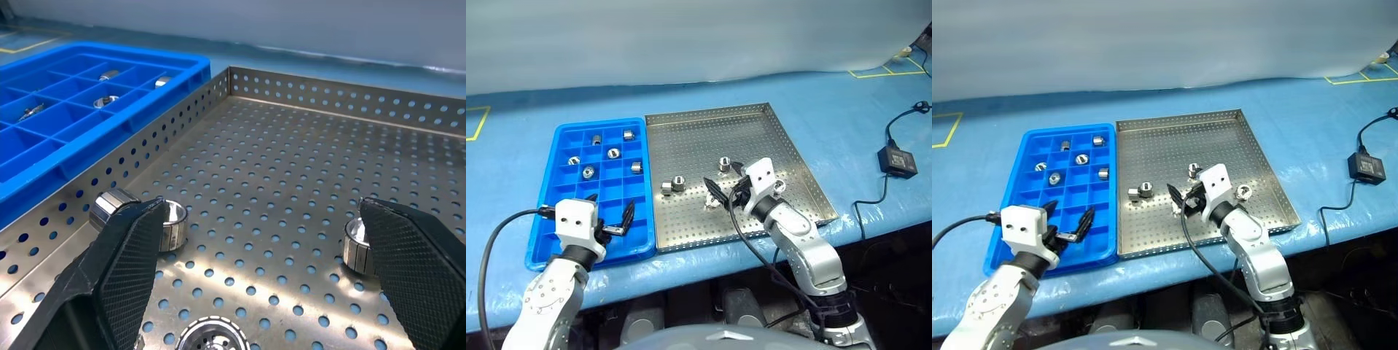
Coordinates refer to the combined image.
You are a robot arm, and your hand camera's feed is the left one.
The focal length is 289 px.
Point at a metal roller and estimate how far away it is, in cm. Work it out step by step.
Location: (212, 337)
Opposite edges: (182, 333), (242, 333)
Apparent size = 242 - 182 = 60 px
Real size ≈ 3.9 cm
Depth = focal length × real size / apparent size = 289 × 3.9 / 60 = 18.8 cm
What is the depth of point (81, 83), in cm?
43.9
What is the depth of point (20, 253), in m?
0.216
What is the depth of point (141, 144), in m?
0.317
